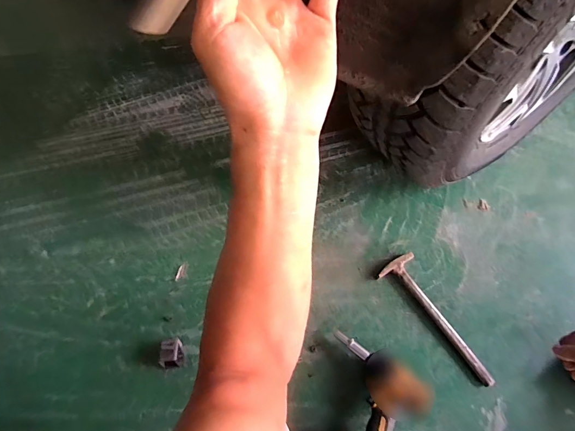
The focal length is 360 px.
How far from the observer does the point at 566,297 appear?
0.78 metres

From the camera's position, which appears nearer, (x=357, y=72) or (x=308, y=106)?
(x=308, y=106)

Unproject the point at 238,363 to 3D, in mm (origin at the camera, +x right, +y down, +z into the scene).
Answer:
(-39, 119, 286)

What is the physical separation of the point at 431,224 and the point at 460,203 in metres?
0.10

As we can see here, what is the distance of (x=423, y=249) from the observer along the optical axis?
852mm

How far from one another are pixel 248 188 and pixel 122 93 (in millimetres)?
1040

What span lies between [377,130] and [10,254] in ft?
2.91

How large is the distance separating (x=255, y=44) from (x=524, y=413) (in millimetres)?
815

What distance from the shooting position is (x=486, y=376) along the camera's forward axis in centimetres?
70.5

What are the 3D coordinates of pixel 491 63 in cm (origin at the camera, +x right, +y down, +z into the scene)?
(26.4, -19.7, 46.5)

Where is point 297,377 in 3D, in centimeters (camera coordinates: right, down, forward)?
(1.9, 32.3, 71.1)

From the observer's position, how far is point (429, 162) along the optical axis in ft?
2.12

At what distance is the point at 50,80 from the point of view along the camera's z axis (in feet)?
3.66

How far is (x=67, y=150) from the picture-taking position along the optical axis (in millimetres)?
1000

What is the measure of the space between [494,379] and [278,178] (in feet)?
2.32

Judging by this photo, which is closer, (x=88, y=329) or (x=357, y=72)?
(x=357, y=72)

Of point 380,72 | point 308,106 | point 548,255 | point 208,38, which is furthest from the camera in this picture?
point 548,255

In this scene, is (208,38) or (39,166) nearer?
(208,38)

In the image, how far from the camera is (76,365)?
730 mm

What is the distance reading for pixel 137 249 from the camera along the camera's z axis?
0.85 metres

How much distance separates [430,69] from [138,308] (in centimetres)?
72.4

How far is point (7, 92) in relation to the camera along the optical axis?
1089 millimetres

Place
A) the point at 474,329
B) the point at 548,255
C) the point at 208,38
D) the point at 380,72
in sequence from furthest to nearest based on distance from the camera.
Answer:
1. the point at 548,255
2. the point at 474,329
3. the point at 380,72
4. the point at 208,38
